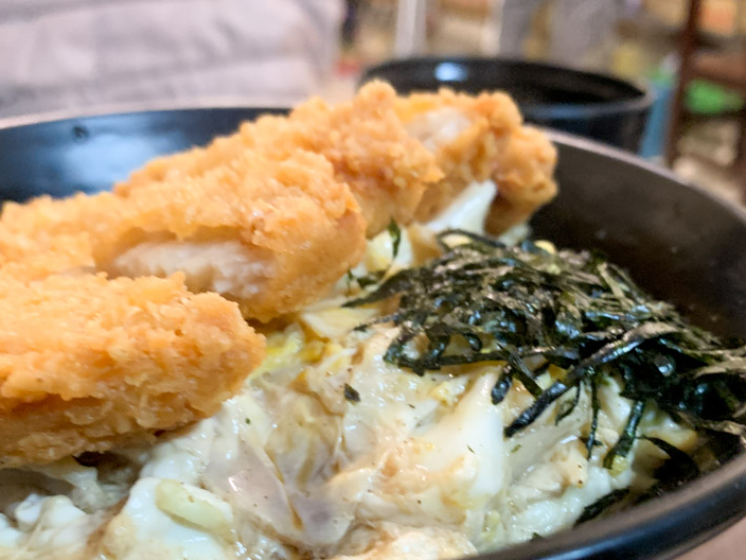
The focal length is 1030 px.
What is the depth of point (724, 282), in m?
0.208
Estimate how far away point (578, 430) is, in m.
0.182
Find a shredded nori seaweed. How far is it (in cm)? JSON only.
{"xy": [568, 334], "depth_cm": 18.4}
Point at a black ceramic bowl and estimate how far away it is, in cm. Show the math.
Location: (536, 92)
Edge pixels: (369, 68), (646, 116)
Span in the image = √((646 − 369)² + (116 − 68)²) = 281 px
Real span ≈ 9.9 cm
Distance from the camera = focal length × real span / span in the image = 1030 × 9.9 / 281 = 36.3 cm
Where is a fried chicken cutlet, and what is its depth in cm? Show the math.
Location: (396, 153)
Edge pixels: (120, 186), (552, 156)
Span in the image = √((552 − 120)² + (186 − 156)²) = 433 px
Real span ≈ 9.1 cm
Distance from the camera = focal length × real span / span in the image = 1030 × 9.1 / 433 = 21.6 cm
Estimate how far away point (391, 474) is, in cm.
17.0
